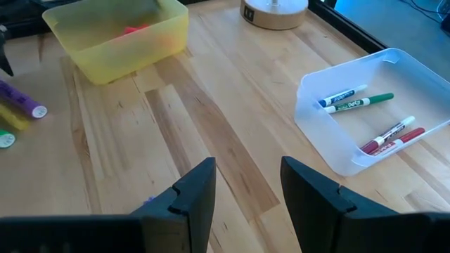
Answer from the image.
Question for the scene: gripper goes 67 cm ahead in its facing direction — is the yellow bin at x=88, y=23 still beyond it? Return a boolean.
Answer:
false
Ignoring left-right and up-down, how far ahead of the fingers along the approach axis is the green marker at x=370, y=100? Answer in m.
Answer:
0.235 m
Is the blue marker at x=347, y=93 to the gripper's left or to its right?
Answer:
right
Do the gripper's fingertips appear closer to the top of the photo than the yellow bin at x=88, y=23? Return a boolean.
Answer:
false
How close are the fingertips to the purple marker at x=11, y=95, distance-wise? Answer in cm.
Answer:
36.5 cm
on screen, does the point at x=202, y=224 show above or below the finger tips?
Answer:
below
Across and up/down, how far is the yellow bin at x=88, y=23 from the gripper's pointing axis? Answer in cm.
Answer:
left by 25.2 cm / up by 8.5 cm
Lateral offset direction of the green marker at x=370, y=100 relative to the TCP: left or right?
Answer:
right
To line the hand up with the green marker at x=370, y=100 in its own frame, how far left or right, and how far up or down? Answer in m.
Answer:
right by 0.201 m / down by 0.027 m
